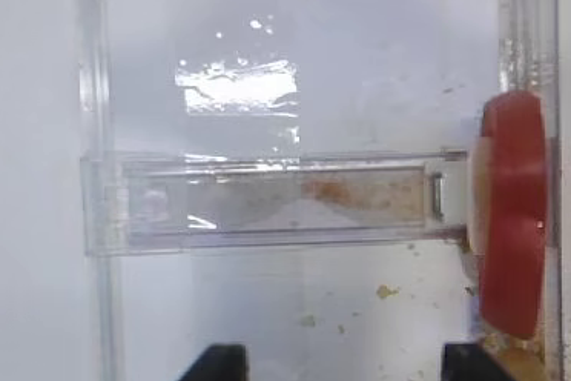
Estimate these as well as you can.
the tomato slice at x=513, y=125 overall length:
0.080 m.
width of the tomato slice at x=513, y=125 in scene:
0.018 m.
